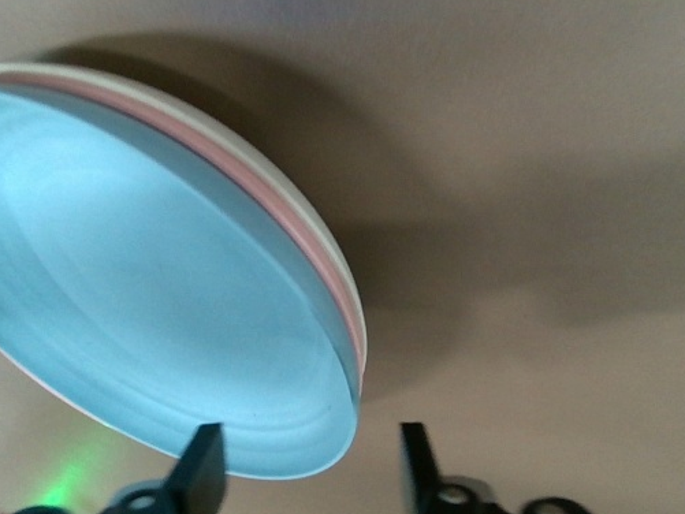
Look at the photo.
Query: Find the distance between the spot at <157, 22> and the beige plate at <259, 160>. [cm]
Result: 6.0
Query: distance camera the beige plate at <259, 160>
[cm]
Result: 15.6
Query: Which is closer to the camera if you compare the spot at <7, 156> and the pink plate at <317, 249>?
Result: pink plate at <317, 249>
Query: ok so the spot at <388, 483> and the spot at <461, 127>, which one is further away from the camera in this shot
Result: spot at <388, 483>
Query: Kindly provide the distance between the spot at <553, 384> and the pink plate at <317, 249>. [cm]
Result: 13.2
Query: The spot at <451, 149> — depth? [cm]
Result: 17.0
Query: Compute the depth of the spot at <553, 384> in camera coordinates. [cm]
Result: 22.8
